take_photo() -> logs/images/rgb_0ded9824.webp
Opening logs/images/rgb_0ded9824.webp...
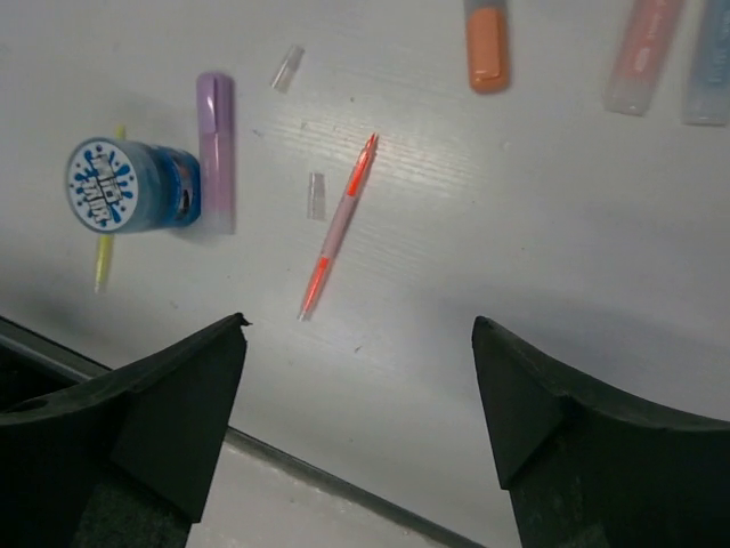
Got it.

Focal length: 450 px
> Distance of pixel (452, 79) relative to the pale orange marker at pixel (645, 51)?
11 cm
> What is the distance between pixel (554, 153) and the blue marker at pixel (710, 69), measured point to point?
9 cm
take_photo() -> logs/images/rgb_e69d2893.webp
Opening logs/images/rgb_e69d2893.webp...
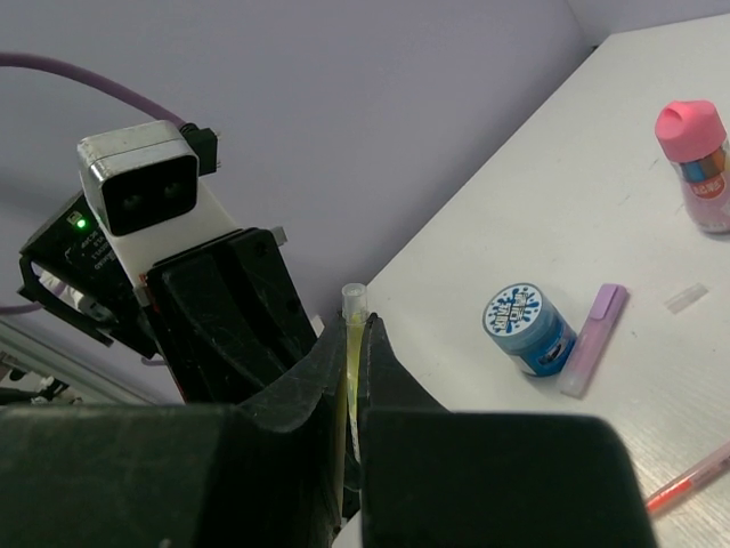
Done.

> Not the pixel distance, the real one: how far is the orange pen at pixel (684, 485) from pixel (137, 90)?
74 cm
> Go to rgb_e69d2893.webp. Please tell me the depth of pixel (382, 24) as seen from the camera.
69 cm
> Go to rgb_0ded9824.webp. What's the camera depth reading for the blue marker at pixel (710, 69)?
24 cm
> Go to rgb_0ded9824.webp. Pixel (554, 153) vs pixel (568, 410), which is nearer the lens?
pixel (568, 410)
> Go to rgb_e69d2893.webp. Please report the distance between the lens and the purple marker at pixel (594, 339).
41 cm
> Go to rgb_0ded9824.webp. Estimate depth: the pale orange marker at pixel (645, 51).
25 cm
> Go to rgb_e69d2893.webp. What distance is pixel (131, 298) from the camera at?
26 cm
